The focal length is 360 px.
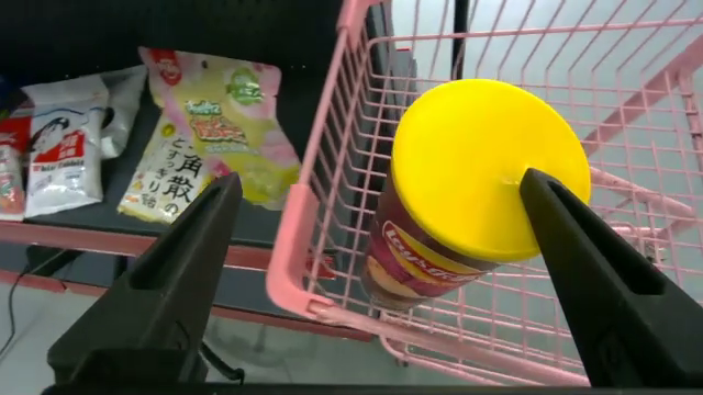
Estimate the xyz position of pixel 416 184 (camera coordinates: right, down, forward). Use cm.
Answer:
(2.1, -0.4, 11.0)

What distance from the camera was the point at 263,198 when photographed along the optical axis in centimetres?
45.4

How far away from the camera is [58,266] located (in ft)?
3.23

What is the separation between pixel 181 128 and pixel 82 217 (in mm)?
267

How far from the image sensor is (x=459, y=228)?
108 mm

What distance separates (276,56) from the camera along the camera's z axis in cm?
54.3

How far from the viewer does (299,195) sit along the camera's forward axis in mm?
217

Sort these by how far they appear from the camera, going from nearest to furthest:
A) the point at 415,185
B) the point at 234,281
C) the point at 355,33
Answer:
the point at 415,185
the point at 355,33
the point at 234,281

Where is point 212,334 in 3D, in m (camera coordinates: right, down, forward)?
(-0.354, 0.356, 0.934)

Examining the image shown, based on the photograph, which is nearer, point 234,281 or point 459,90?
point 459,90

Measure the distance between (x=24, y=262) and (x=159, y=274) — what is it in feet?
4.16

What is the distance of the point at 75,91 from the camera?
0.57 meters

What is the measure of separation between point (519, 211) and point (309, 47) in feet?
1.55

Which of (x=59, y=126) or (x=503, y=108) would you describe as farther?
(x=59, y=126)

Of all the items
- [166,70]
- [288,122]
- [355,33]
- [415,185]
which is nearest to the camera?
[415,185]

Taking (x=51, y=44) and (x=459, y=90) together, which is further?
(x=51, y=44)

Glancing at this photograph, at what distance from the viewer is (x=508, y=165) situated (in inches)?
4.42

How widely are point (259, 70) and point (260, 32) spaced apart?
0.755 feet

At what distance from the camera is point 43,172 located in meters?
0.55

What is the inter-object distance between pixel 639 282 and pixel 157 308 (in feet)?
0.33

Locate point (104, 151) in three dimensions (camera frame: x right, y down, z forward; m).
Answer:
(-0.373, -0.070, 0.549)

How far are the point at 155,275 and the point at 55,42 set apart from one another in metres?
0.73

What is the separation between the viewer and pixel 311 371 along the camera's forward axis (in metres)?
0.89
